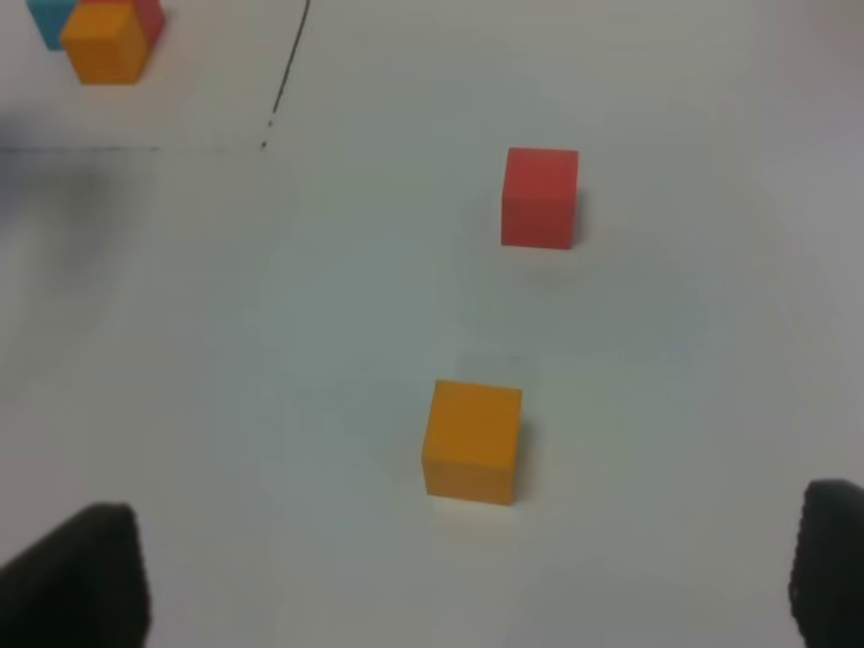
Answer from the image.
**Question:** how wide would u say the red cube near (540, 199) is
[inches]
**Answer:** 1.6

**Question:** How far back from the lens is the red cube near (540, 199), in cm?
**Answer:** 44.5

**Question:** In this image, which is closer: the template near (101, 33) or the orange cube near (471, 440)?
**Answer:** orange cube

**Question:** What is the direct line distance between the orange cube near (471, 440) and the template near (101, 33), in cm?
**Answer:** 38.2

